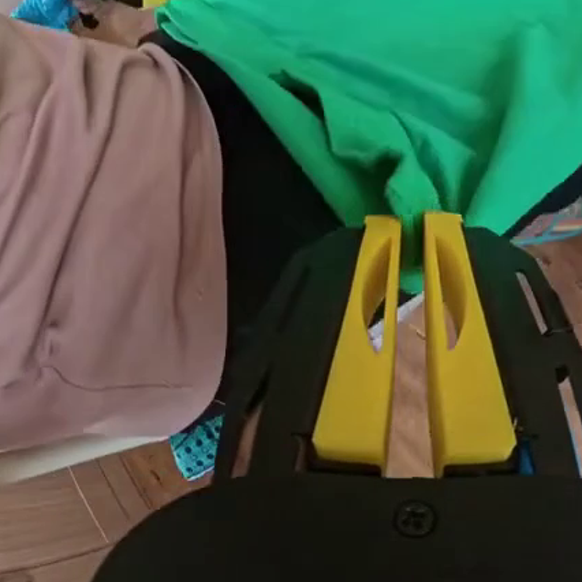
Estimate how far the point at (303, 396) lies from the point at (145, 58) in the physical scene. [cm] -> Between the point at (145, 58) and the point at (303, 396), the distance is 37.8 cm.
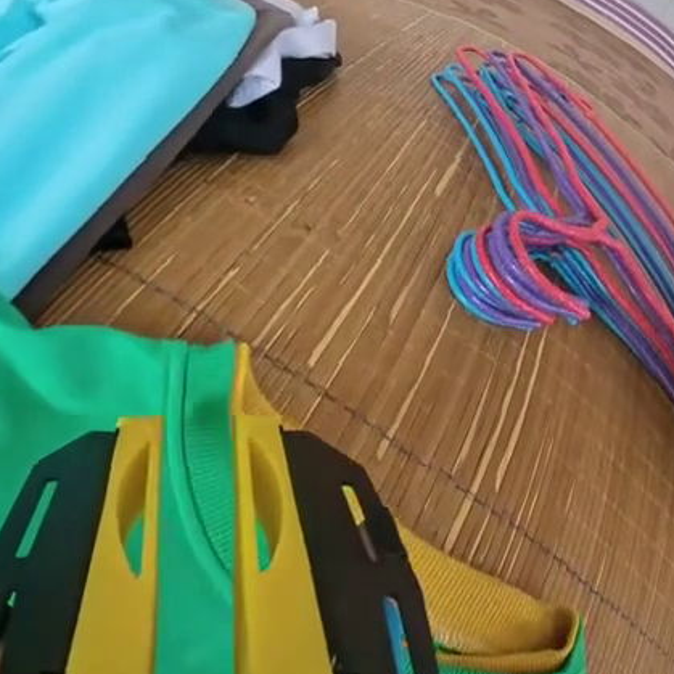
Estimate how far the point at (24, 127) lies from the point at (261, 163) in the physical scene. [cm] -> Between the point at (261, 163) and the point at (24, 127), the distance is 17.4 cm.
